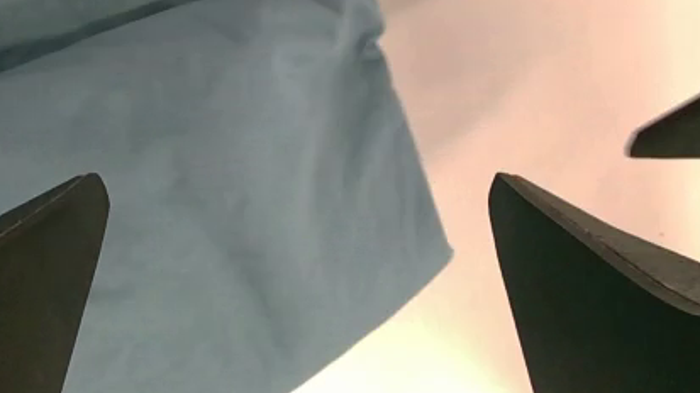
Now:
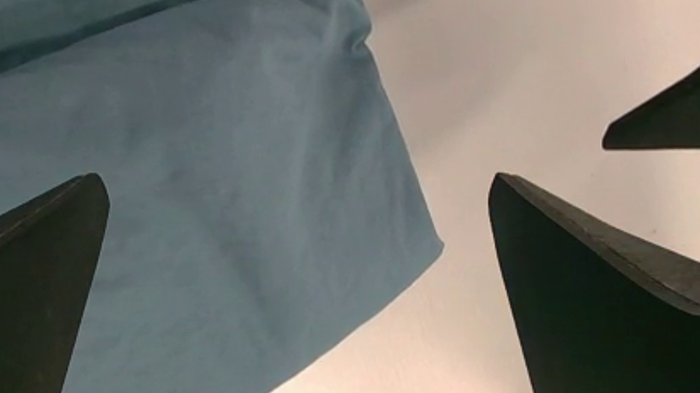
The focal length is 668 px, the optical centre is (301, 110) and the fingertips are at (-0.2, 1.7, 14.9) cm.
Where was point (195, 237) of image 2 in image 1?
[201, 247]
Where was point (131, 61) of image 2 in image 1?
[135, 62]
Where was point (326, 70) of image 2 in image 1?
[338, 72]
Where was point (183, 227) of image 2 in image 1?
[189, 236]
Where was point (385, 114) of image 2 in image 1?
[397, 117]
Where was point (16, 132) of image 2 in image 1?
[14, 138]
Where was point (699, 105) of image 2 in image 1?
out of view
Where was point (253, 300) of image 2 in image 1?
[260, 311]
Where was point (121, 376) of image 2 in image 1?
[125, 388]
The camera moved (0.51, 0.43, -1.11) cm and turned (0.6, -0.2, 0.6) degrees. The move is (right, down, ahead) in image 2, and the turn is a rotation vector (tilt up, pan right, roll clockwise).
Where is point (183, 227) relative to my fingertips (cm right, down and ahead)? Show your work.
Match in image 1: (189, 236)
Lens distortion: small
With the camera's turn undone = (189, 236) rotated by (-0.6, 0.2, -0.6) degrees = (193, 244)
Parallax in y = 244 - 227 = 17 px
Pixels from centre = 244 - 110 = 134 px
Depth = (focal length × move down - pixels from centre × move ahead) / parallax = (668 × 0.43 - 134 × (-1.11)) / 17 = (287.24 - (-148.74)) / 17 = 435.98 / 17 = 25.6 cm
Right of the camera = (x - centre x) × depth / focal length = (183 - 301) × 25.6 / 668 = -4.5 cm
Down from the camera = (y - centre y) × depth / focal length = (227 - 110) × 25.6 / 668 = 4.5 cm
Offset = (right, down, depth) - fingertips = (-4.5, 4.5, 25.6) - (-0.2, 1.7, 14.9) = (-4.3, 2.8, 10.7) cm
Would closing now pinch that exact spot? no
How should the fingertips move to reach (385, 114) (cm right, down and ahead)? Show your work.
Match in image 1: (397, 117)
Lens distortion: small
With the camera's turn undone = (397, 117) rotated by (-0.6, 0.2, -0.6) degrees = (400, 123)
Parallax in x = 400 - 385 = 15 px
Pixels from centre = 400 - 301 = 99 px
Depth = (focal length × move right - pixels from centre × move ahead) / parallax = (668 × 0.51 - 99 × (-1.11)) / 15 = (340.68 - (-109.89)) / 15 = 450.57 / 15 = 30.0 cm
Right of the camera = (x - centre x) × depth / focal length = (385 - 301) × 30.0 / 668 = 3.8 cm
Down from the camera = (y - centre y) × depth / focal length = (114 - 110) × 30.0 / 668 = 0.2 cm
Offset = (right, down, depth) - fingertips = (3.8, 0.2, 30.0) - (-0.2, 1.7, 14.9) = (4.0, -1.5, 15.1) cm
Would closing now pinch that exact spot? no
